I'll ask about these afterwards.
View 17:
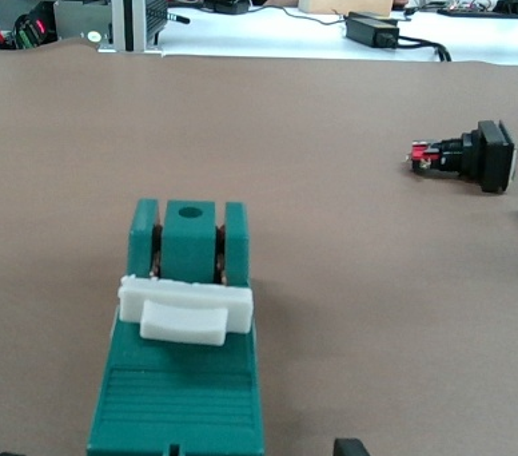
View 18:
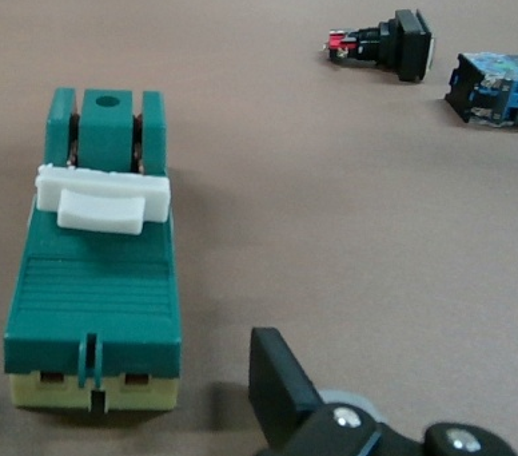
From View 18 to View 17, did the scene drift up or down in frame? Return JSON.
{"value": "down"}

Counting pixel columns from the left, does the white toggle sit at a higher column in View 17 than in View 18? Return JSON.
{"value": "yes"}

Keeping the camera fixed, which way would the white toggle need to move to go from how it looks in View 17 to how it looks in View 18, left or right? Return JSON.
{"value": "left"}

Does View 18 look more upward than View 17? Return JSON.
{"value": "no"}

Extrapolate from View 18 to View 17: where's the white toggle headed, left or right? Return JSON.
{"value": "right"}

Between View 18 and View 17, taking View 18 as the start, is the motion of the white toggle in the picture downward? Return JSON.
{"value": "yes"}

